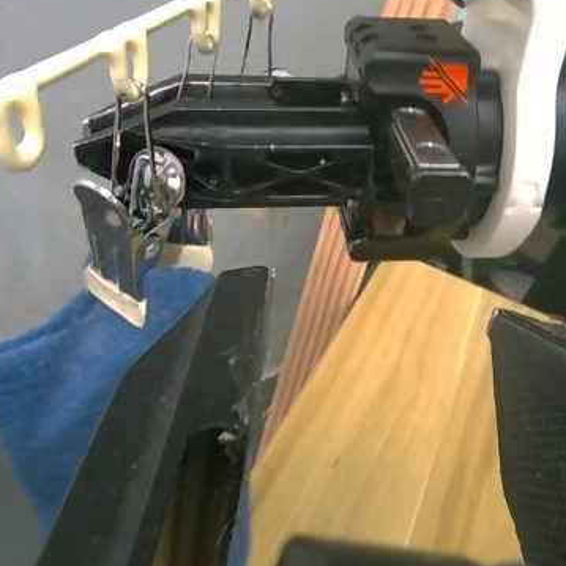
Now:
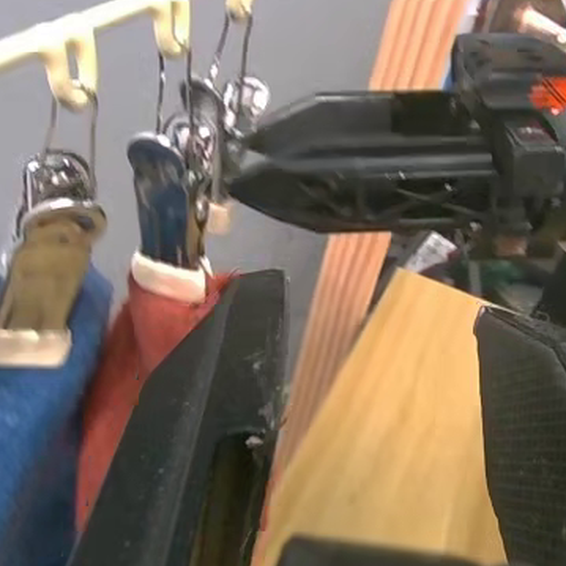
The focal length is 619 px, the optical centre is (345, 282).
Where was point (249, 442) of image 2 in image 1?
on the gripper
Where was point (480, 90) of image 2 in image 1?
moved
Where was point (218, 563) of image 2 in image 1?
on the gripper
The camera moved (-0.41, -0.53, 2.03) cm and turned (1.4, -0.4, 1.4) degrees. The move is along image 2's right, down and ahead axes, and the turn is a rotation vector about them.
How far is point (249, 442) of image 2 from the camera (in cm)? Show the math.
Match in image 1: it moves with the camera, so can't triangulate
Depth by eye ≈ 6.5 cm
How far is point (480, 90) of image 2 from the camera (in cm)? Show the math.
Match in image 1: it moved, so can't triangulate
Depth by eye ≈ 15.6 cm
